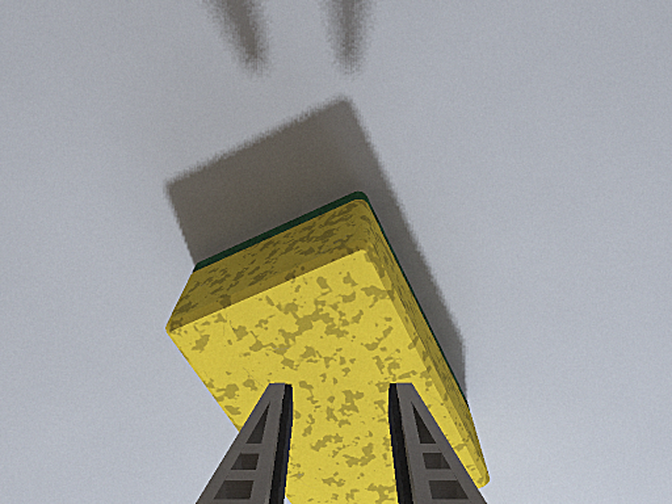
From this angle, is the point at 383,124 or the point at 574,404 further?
the point at 574,404

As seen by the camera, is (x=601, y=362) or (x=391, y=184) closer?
(x=391, y=184)

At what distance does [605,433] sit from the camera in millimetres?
226

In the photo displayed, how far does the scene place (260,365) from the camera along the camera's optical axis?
0.541ft

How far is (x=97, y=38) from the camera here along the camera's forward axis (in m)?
0.16

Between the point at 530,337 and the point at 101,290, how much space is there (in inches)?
5.95

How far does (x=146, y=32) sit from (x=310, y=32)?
0.151 feet

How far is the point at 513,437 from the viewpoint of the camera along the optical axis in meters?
0.23

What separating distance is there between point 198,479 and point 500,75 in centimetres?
19.2

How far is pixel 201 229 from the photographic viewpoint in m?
0.19

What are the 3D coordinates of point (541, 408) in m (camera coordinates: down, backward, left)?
(0.060, -0.221, -0.078)

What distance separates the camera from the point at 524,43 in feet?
0.54

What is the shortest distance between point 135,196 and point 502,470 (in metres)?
0.18

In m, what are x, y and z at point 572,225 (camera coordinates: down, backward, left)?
(-0.009, -0.188, -0.077)

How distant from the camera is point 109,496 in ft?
0.80

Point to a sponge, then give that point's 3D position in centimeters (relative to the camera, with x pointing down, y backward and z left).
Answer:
(326, 341), at (2.5, -16.1, 0.3)

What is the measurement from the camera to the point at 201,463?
0.770 feet

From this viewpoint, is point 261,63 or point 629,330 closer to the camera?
point 261,63
